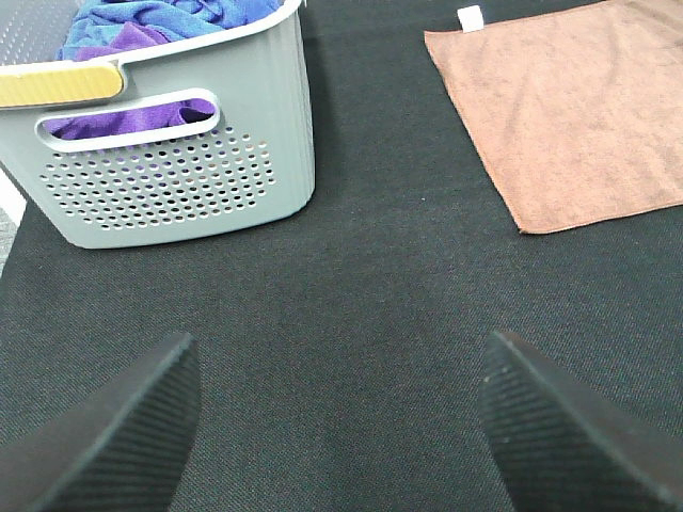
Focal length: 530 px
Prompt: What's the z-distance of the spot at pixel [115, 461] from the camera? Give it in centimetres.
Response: ~7.9 cm

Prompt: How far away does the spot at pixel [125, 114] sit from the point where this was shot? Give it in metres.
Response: ~0.396 m

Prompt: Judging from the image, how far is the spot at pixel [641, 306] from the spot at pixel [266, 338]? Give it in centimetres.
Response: ~28.4 cm

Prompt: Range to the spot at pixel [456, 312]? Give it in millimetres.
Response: ~406 mm

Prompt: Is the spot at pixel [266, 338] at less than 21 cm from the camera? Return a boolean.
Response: False

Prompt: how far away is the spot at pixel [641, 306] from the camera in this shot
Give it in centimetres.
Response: ~39.8 cm

